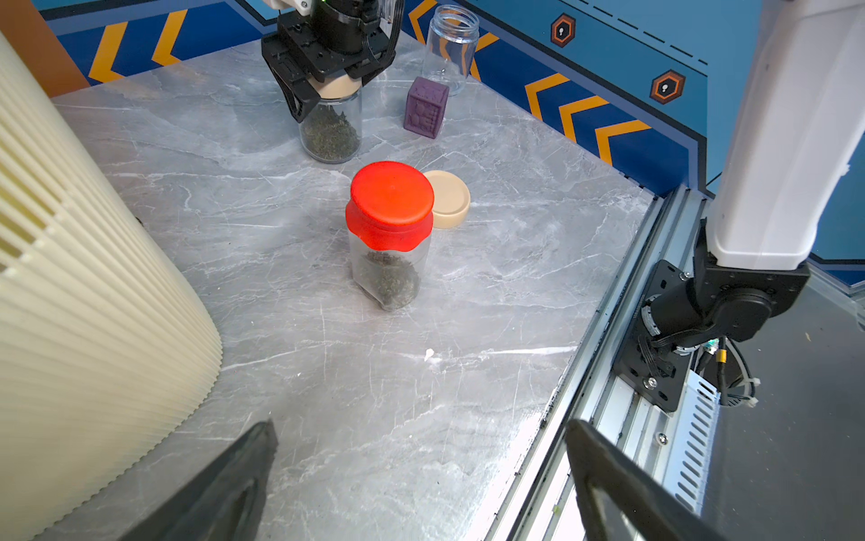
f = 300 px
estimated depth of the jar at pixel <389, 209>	0.224m
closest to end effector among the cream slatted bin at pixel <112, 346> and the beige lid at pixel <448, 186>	The cream slatted bin
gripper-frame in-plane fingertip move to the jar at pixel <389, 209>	0.025m left and 0.022m up
